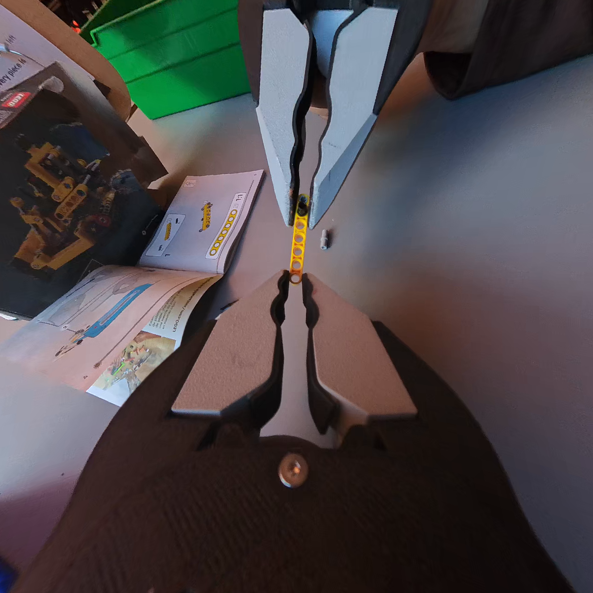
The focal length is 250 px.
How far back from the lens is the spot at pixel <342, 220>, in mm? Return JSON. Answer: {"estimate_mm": 201}
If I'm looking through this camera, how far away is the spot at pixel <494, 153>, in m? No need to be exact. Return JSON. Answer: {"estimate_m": 0.19}
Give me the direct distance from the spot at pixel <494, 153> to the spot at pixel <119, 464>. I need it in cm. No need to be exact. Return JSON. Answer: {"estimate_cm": 27}
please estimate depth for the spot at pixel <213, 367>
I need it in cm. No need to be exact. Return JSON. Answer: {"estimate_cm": 8}
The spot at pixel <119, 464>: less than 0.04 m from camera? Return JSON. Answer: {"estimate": false}
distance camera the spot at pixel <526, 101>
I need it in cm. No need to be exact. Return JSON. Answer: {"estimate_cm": 20}
